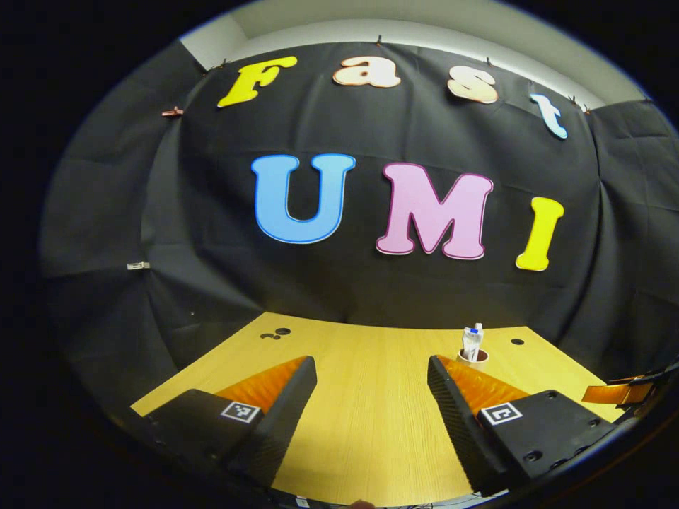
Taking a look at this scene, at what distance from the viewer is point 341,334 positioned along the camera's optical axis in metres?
0.701

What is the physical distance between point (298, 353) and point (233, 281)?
41.4cm

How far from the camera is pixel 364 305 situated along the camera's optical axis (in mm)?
739

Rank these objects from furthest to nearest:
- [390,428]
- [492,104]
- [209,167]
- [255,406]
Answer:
1. [209,167]
2. [492,104]
3. [390,428]
4. [255,406]

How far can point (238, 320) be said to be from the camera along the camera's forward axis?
829 mm

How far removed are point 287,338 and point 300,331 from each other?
0.229 ft

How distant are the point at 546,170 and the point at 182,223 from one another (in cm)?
135.4

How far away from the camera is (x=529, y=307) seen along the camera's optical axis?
602 mm

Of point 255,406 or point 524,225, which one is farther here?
point 524,225

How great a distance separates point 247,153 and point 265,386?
805mm

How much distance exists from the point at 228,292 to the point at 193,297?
0.157 m

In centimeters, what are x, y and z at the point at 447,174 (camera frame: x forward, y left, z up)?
(58.3, -31.2, 27.9)

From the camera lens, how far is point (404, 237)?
649 mm

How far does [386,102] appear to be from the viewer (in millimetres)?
566

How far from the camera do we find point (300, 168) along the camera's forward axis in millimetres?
660

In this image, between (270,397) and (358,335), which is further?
(358,335)

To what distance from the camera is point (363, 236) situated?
0.675m

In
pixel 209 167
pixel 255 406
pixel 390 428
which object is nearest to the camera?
pixel 255 406

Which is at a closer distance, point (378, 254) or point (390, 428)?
point (390, 428)

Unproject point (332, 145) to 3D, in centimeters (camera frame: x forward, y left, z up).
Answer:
(63.0, 3.5, 38.1)

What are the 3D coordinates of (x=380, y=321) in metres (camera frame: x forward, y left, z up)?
(0.745, -0.139, -0.264)

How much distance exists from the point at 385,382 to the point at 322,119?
872mm

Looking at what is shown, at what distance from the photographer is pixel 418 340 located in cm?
65.3
